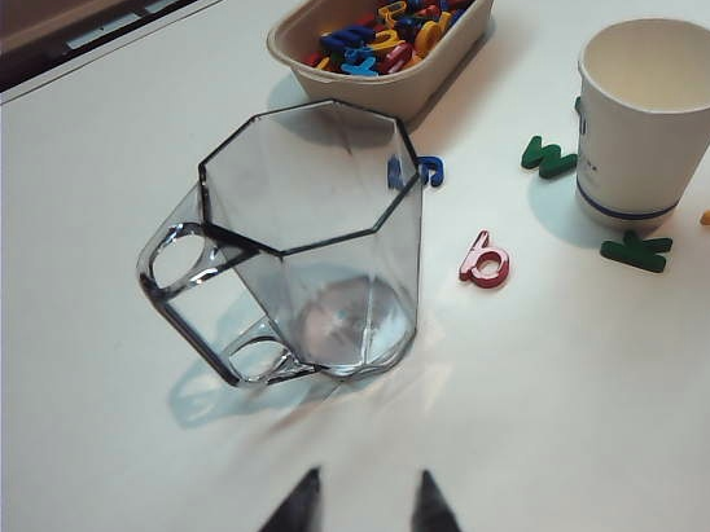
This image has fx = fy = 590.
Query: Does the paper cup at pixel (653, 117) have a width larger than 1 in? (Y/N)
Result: Y
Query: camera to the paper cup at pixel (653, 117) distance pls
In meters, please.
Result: roughly 0.25 m
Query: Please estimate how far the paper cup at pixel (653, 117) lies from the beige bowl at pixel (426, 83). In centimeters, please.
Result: roughly 16 cm
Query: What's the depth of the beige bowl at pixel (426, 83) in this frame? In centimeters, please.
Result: roughly 36 cm
